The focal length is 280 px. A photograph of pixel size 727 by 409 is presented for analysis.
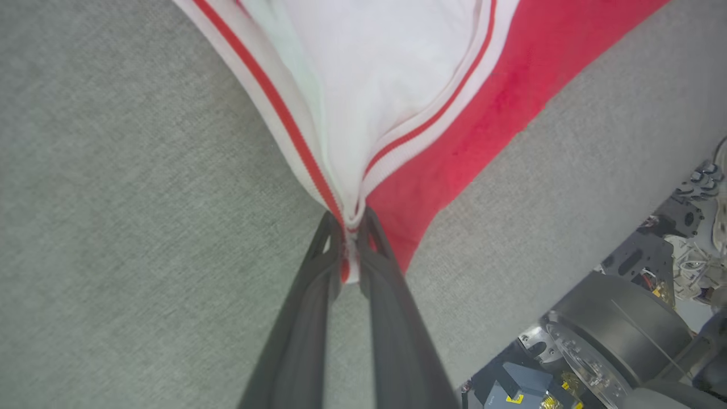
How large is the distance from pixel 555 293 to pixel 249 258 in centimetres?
19.0

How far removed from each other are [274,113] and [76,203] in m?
0.091

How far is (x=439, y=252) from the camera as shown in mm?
146

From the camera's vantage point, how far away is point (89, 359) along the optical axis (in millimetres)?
120

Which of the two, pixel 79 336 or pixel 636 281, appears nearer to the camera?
pixel 79 336

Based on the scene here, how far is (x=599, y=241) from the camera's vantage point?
17.7 centimetres

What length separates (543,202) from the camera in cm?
15.4

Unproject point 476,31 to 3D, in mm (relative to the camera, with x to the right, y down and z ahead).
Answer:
(48, -72, 119)

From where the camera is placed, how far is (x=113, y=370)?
12.3 cm

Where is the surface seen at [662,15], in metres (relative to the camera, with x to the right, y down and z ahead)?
(0.168, -0.102, 0.145)

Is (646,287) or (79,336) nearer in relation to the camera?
(79,336)

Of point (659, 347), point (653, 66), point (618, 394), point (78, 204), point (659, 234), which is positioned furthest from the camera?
point (659, 234)

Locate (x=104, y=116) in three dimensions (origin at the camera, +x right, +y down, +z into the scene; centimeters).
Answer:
(-10.4, -3.2, 10.5)

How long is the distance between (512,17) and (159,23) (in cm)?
14.7

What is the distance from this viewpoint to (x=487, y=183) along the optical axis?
5.60 inches

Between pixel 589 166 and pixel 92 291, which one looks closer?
pixel 92 291

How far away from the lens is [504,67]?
12.8 cm

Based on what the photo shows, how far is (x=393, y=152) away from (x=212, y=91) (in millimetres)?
78

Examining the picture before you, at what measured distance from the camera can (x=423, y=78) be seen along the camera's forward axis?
115 mm

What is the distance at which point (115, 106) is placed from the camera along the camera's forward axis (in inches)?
4.14

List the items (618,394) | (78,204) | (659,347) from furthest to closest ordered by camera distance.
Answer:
(618,394) > (659,347) > (78,204)

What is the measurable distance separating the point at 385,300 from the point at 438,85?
0.092 m

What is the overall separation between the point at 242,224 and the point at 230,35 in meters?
0.076
